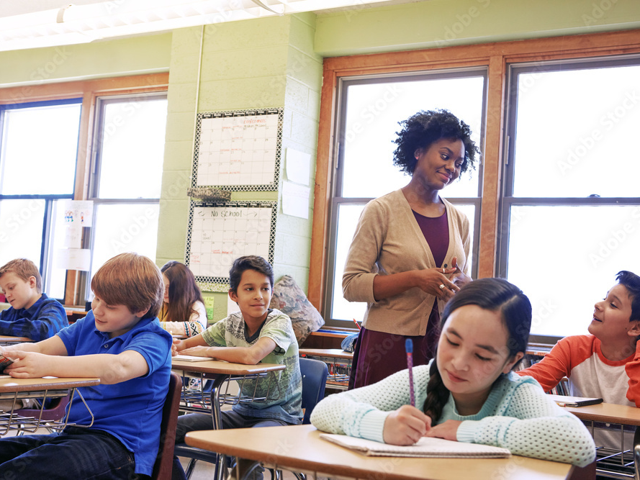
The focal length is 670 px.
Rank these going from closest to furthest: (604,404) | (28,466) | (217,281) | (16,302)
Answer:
(28,466), (604,404), (16,302), (217,281)

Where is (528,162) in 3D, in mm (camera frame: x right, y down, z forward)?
(1316, -490, 4258)

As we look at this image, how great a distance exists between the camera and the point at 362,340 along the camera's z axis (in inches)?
80.6

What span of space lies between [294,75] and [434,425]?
3576 mm

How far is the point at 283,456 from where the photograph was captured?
37.6 inches

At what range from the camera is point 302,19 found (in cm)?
455

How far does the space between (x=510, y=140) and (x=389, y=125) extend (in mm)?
846

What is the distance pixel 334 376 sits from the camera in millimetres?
3732

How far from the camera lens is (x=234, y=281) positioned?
2.86 metres

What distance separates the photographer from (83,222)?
5.59 meters

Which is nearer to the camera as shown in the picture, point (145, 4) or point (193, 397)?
point (193, 397)

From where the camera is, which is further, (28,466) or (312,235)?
(312,235)

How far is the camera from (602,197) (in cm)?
402

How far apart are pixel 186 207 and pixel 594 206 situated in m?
2.65

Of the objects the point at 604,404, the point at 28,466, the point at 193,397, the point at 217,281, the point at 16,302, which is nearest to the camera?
the point at 28,466

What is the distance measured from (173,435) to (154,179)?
13.0 ft

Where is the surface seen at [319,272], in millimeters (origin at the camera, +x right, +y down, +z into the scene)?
(-5, 225, 4668)

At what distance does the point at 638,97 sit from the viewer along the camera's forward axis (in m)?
4.00

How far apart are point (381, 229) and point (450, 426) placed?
3.08 ft

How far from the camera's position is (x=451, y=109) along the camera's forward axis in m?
4.47

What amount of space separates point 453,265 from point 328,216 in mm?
2759

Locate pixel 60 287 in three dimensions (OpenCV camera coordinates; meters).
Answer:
(-2.23, 0.41, 5.74)

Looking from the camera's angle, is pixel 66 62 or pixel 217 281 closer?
pixel 217 281
